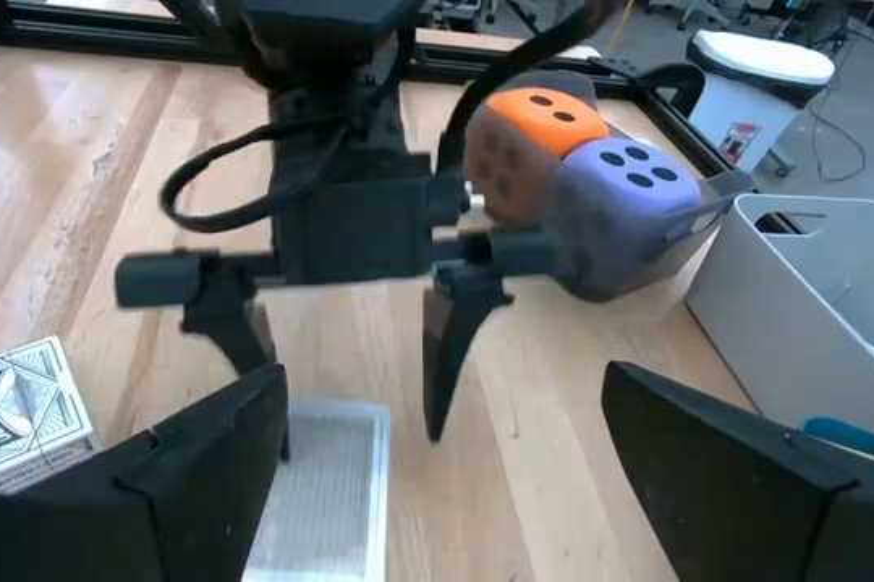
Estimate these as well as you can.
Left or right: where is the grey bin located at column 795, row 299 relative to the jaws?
right
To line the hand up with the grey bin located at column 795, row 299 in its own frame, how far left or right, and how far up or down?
right by 8.5 inches and down by 1.9 inches
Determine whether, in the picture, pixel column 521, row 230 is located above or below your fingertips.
above
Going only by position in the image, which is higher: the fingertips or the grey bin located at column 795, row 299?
the grey bin located at column 795, row 299
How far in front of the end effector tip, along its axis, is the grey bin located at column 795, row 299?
6.9 inches
